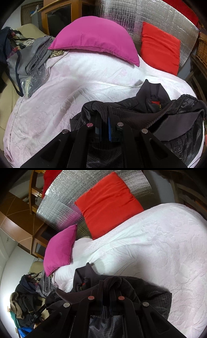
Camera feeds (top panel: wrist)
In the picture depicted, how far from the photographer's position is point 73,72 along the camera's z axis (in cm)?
32.5

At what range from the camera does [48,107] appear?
0.223 meters

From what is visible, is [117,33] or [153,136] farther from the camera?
[117,33]

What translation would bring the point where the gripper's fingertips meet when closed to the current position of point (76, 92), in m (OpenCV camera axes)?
(-0.098, -0.021, 0.144)

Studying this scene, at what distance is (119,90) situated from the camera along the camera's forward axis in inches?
11.90

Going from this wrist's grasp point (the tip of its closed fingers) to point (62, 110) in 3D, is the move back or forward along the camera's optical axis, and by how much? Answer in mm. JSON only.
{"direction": "forward", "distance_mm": 89}

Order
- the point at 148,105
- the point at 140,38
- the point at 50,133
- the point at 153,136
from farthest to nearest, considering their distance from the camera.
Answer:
the point at 140,38 → the point at 148,105 → the point at 50,133 → the point at 153,136

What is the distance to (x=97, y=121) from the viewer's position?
3.30 inches

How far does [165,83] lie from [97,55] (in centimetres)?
37.2

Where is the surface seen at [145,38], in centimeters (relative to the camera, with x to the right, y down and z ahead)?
(30.1, -36.3, 43.4)

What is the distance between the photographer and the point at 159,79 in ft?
1.116

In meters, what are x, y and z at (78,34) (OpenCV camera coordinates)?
(-0.094, -0.201, 0.238)

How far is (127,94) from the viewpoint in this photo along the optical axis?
289 millimetres

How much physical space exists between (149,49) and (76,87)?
516 millimetres

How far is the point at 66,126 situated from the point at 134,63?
0.313m

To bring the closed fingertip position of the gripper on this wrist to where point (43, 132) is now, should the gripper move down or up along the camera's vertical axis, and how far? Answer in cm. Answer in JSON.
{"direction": "down", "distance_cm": 10.2}

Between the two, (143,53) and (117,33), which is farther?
(143,53)

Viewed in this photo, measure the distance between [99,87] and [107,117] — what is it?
8.47 inches

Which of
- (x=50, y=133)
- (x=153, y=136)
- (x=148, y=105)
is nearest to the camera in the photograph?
(x=153, y=136)

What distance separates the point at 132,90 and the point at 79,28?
33.3 cm

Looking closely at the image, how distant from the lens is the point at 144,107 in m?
0.228

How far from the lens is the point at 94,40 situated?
24.3 centimetres

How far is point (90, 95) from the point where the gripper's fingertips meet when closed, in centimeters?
15.1

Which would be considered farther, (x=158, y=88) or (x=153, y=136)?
(x=158, y=88)

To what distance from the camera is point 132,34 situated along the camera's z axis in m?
0.534

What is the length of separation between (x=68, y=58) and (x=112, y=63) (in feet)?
0.643

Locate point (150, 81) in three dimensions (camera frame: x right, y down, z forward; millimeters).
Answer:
(221, -33, 326)
